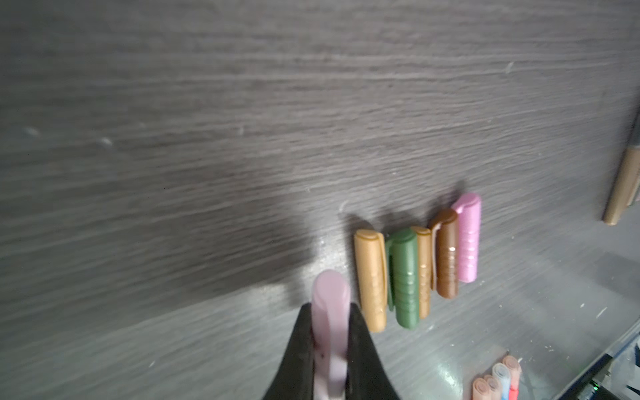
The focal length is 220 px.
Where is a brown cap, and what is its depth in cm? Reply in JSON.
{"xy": [443, 225], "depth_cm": 12.8}
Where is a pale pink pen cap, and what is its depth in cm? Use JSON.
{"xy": [467, 206], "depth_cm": 13.1}
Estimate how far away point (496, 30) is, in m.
0.116
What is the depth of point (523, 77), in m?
0.135
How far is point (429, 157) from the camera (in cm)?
12.1
